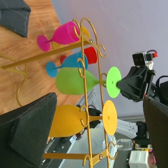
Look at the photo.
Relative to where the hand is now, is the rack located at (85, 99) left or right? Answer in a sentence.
To line up with the rack located at (85, 99), the gripper must shift left.

